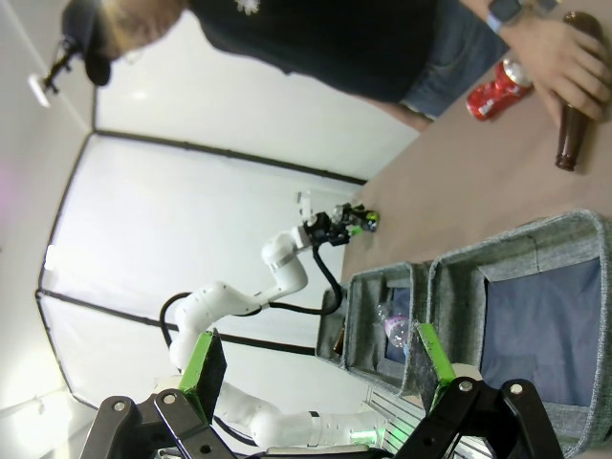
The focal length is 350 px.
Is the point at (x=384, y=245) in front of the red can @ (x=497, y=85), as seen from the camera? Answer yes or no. no
